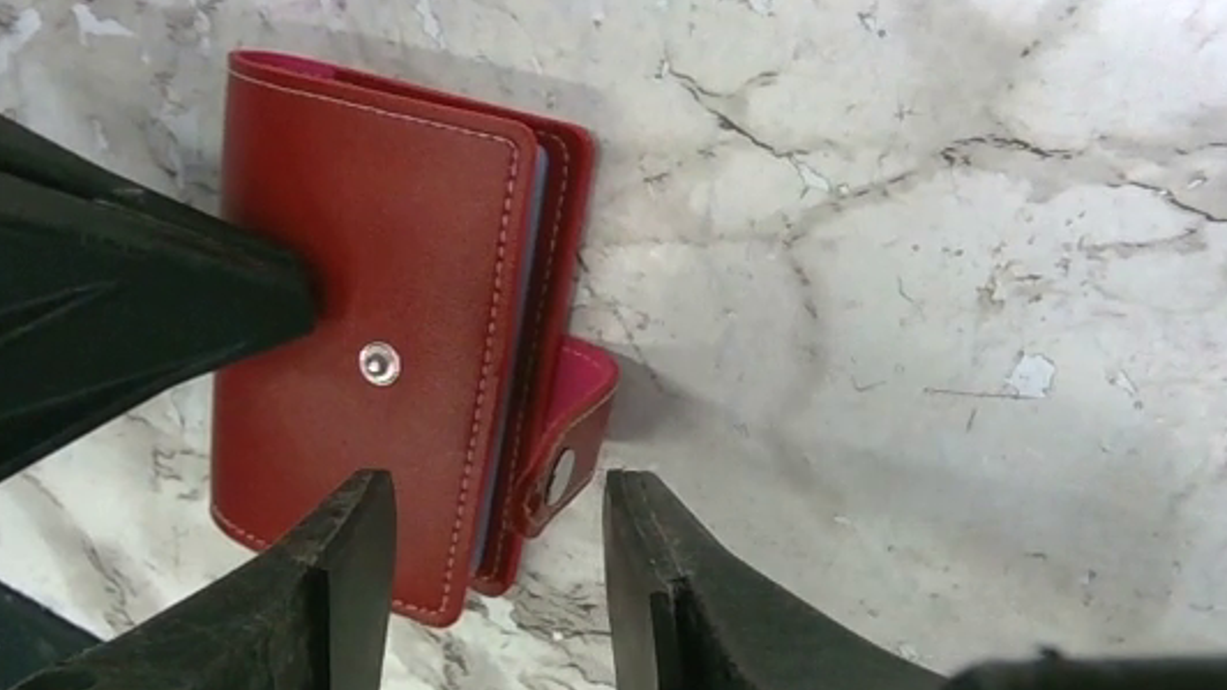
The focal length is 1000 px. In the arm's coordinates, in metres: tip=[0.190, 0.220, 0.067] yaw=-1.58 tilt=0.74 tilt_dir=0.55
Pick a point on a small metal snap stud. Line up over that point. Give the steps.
Small metal snap stud: pixel (379, 365)
Where the gripper would land: (622, 400)
Offset right in the picture ≈ -0.045 m
Offset up in the picture ≈ 0.006 m
Picture right, in the arm's axes = (cos(yaw), sin(yaw)) = (cos(-1.58), sin(-1.58)) = (-0.009, -1.000)
Picture up, in the arm's axes = (-sin(yaw), cos(yaw)) = (1.000, -0.009)
Move = offset right · picture right + offset up · picture up = -0.045 · (-0.009, -1.000) + 0.006 · (1.000, -0.009) = (0.006, 0.045) m
Goal = tip + move = (0.190, 0.220) + (0.006, 0.045) = (0.196, 0.265) m
Length of the move = √(0.006² + 0.045²) = 0.045 m
Lined up before moving (within 0.02 m)? 0.045 ≥ 0.02, so no
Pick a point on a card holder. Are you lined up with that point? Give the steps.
Card holder: pixel (413, 185)
Where the gripper would land: (622, 400)
Offset right in the picture ≈ -0.035 m
Offset up in the picture ≈ 0.041 m
Picture right, in the arm's axes = (cos(yaw), sin(yaw)) = (cos(-1.58), sin(-1.58)) = (-0.009, -1.000)
Picture up, in the arm's axes = (-sin(yaw), cos(yaw)) = (1.000, -0.009)
Move = offset right · picture right + offset up · picture up = -0.035 · (-0.009, -1.000) + 0.041 · (1.000, -0.009) = (0.041, 0.035) m
Goal = tip + move = (0.190, 0.220) + (0.041, 0.035) = (0.231, 0.255) m
Length of the move = √(0.041² + 0.035²) = 0.054 m
Lined up (within 0.02 m)? 0.054 ≥ 0.02, so no
